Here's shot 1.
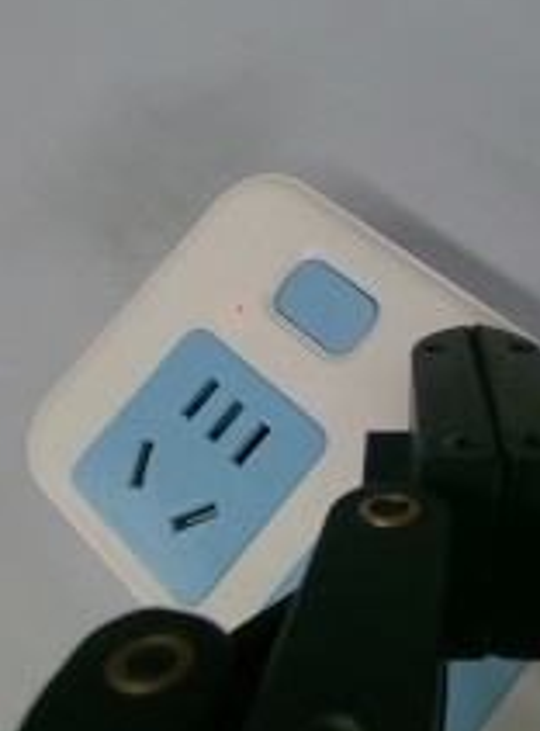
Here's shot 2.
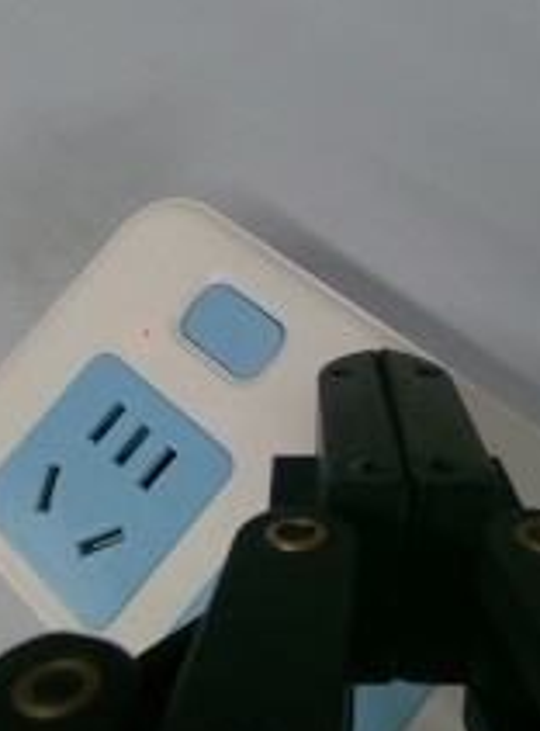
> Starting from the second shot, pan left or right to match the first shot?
left
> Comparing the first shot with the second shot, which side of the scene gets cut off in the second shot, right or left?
left
